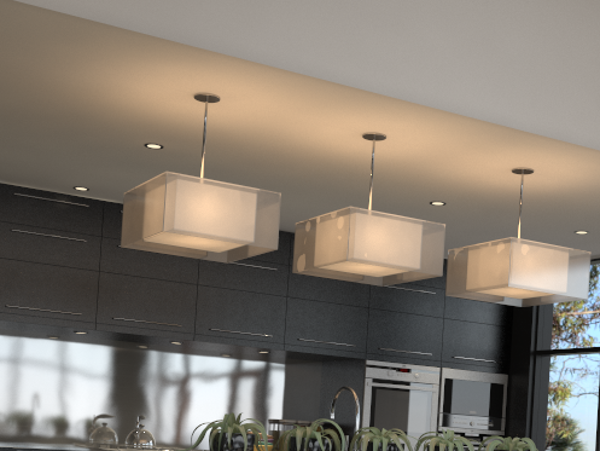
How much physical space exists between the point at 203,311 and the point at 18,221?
1.40m

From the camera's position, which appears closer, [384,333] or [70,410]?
[70,410]

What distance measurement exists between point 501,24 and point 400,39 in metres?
0.59

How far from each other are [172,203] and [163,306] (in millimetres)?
2993

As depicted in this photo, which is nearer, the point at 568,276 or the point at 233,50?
the point at 233,50

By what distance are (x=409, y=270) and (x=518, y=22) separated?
4.18 feet

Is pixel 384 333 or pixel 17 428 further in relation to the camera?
pixel 384 333

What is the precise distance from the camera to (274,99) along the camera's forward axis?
5027 mm

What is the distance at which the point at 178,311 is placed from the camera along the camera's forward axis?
7541 mm

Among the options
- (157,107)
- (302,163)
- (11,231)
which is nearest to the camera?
(157,107)

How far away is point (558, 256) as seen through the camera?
559 centimetres

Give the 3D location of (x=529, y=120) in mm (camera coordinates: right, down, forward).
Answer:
(1098, -494, 5230)

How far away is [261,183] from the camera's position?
663 centimetres

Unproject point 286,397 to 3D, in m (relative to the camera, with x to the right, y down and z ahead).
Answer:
(-0.11, 1.39, 8.61)

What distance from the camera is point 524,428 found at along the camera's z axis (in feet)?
28.1

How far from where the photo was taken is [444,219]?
727cm

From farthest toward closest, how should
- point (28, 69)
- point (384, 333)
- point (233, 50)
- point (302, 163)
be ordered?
point (384, 333) → point (302, 163) → point (28, 69) → point (233, 50)

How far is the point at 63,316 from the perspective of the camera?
23.5ft

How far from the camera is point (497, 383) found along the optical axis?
8789mm

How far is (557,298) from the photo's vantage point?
5.86 metres

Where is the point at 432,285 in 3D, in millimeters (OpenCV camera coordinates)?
(1068, 482, 8601)

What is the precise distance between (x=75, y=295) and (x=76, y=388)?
94 centimetres

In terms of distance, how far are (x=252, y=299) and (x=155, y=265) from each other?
776mm
